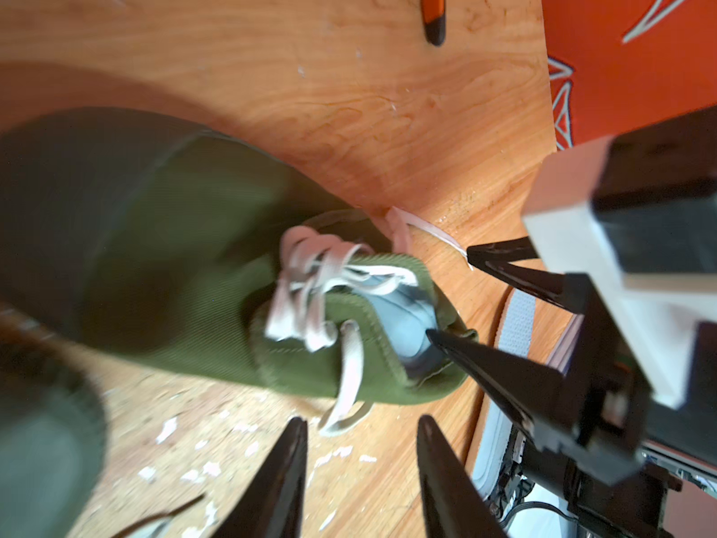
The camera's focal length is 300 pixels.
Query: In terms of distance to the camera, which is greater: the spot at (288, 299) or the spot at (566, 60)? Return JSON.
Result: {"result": "spot at (566, 60)"}
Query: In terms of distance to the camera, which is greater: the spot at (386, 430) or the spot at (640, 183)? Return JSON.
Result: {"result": "spot at (386, 430)"}
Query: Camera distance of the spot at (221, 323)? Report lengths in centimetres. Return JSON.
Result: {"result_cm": 12.0}
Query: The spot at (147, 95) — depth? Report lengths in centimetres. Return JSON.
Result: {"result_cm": 13.8}
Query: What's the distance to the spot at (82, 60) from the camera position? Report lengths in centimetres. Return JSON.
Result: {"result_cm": 12.4}
